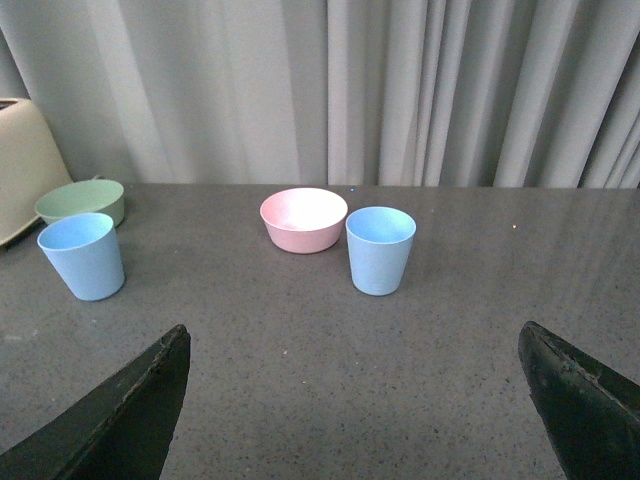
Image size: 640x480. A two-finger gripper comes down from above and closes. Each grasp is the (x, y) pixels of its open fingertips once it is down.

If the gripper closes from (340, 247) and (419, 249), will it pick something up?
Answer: Yes

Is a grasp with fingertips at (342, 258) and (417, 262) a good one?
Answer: Yes

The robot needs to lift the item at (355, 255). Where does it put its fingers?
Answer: [[340, 241], [418, 248]]

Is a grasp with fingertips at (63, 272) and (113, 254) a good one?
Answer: No

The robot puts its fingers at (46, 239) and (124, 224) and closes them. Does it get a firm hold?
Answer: No

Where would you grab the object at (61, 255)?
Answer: [[41, 266], [125, 240]]

